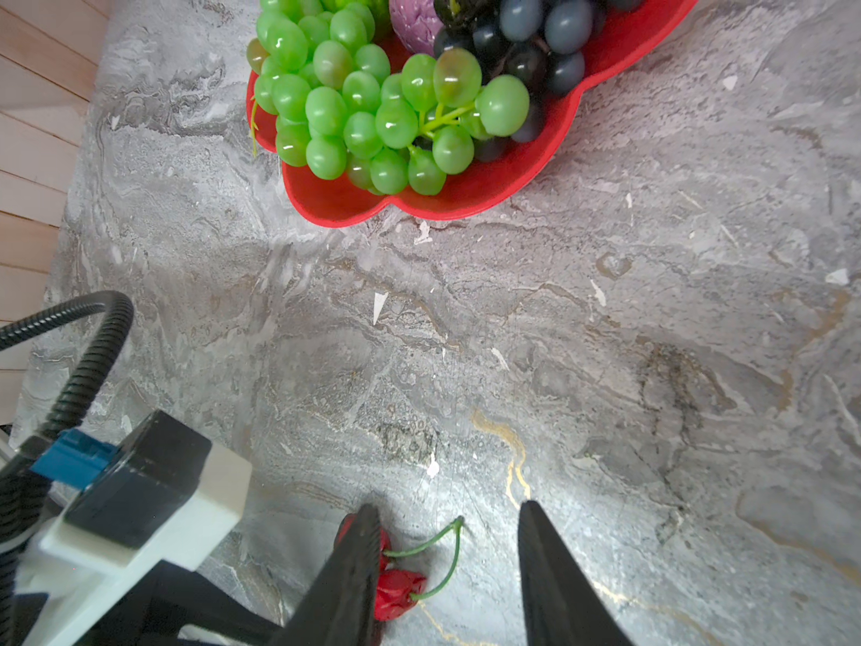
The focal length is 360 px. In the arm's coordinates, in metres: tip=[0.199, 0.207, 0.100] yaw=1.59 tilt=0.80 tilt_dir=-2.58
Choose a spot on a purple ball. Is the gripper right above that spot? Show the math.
Purple ball: at (413, 36)
Where the gripper would land: (527, 464)
Gap right in the image ≈ -0.036 m
Gap up in the image ≈ 0.199 m
Image right, in the arm's axes = (cos(yaw), sin(yaw)) = (cos(1.59), sin(1.59)) = (-0.019, 1.000)
Image up, in the arm's axes = (-sin(yaw), cos(yaw)) = (-1.000, -0.019)
Move = gap right × image right + gap up × image up = -0.036 × (-0.019, 1.000) + 0.199 × (-1.000, -0.019) = (-0.198, -0.040) m
Target = tip + move = (0.199, 0.207) + (-0.198, -0.040) = (0.001, 0.167) m
Distance to move = √((-0.198)² + (-0.040)²) = 0.202 m
Lined up (within 0.02 m)? 0.202 ≥ 0.02, so no
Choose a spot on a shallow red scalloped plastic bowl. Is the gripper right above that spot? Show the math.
Shallow red scalloped plastic bowl: at (334, 205)
Where the gripper would land: (527, 464)
Gap right in the image ≈ -0.082 m
Gap up in the image ≈ 0.121 m
Image right, in the arm's axes = (cos(yaw), sin(yaw)) = (cos(1.59), sin(1.59)) = (-0.019, 1.000)
Image up, in the arm's axes = (-sin(yaw), cos(yaw)) = (-1.000, -0.019)
Move = gap right × image right + gap up × image up = -0.082 × (-0.019, 1.000) + 0.121 × (-1.000, -0.019) = (-0.119, -0.084) m
Target = tip + move = (0.199, 0.207) + (-0.119, -0.084) = (0.080, 0.123) m
Distance to move = √((-0.119)² + (-0.084)²) = 0.146 m
Lined up (within 0.02 m)? 0.146 ≥ 0.02, so no
